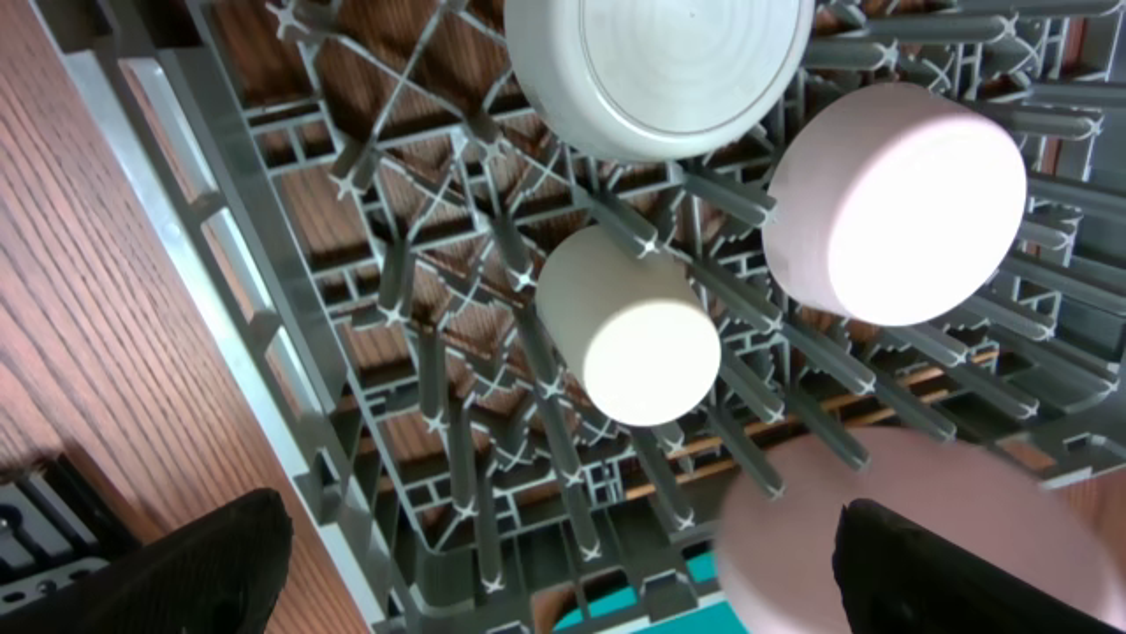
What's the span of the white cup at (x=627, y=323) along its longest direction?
9 centimetres

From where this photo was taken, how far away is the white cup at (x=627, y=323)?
22 centimetres

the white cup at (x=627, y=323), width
6 centimetres

